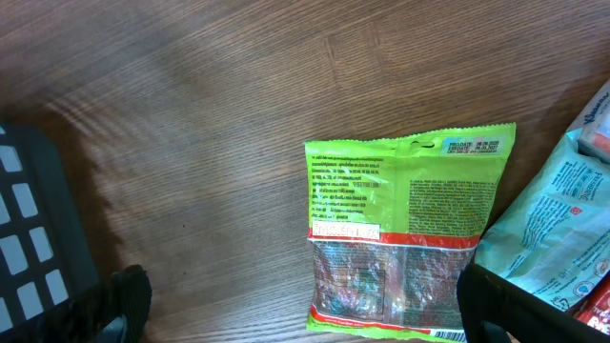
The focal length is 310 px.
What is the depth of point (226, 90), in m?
0.255
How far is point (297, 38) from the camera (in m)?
0.242
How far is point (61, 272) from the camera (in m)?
0.243
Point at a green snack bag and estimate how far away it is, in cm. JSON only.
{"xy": [403, 190], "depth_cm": 21.8}
